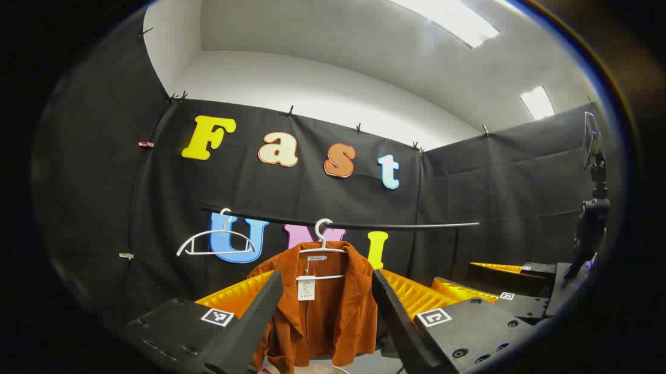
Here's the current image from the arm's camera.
does the spot at pixel (x=407, y=83) sit closer to the lens than the jacket seen at (x=319, y=303) does
No

camera to the spot at pixel (x=375, y=102) distance pls
Measure in cm. Tell me briefly.
Roughly 191.2 cm from the viewpoint.

Need the closer of the spot at pixel (x=340, y=153) and the spot at pixel (x=324, y=56) to the camera. Tell me briefly.
Should be the spot at pixel (x=340, y=153).

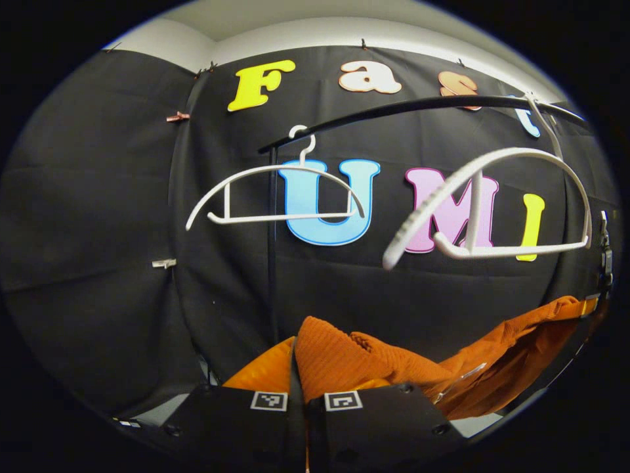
does the dark rail seen at (x=409, y=107) sit closer to the lens than the orange garment seen at (x=358, y=360) does
No

camera to the spot at pixel (x=375, y=90) distance pls
Measure in cm. Tell me briefly.
Roughly 58.2 cm from the viewpoint.

Need the closer of the spot at pixel (x=331, y=382) and the spot at pixel (x=166, y=159) to the camera. Tell me briefly.
Should be the spot at pixel (x=331, y=382).

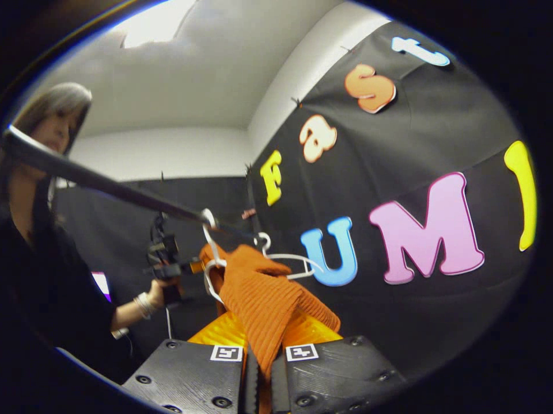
does the spot at pixel (x=268, y=226) sit closer to the lens than the spot at pixel (x=397, y=173) does
No

camera to the spot at pixel (x=247, y=224) distance pls
Measure in cm. Tell me briefly.
Roughly 133.5 cm from the viewpoint.

Need the closer of the spot at pixel (x=216, y=188) and the spot at pixel (x=383, y=324) to the camera. Tell me briefly.
Should be the spot at pixel (x=383, y=324).

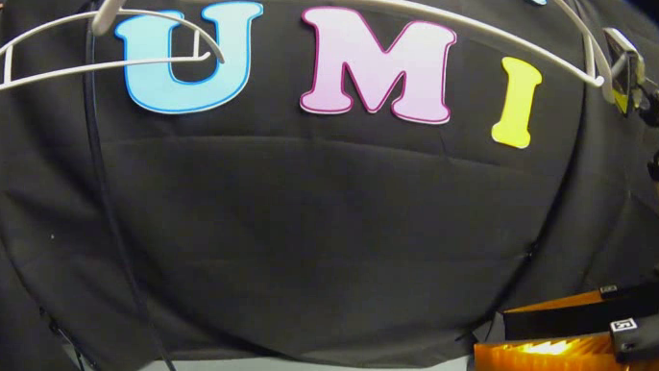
does the spot at pixel (x=242, y=367) sit closer to the lens than the spot at pixel (x=51, y=157) does
No

camera to the spot at pixel (x=183, y=130) distance pls
Measure in cm. Tell me briefly.
Roughly 60.3 cm from the viewpoint.

Need the closer of the spot at pixel (x=345, y=18) and the spot at pixel (x=266, y=280) to the camera. Tell me briefly.
Should be the spot at pixel (x=345, y=18).

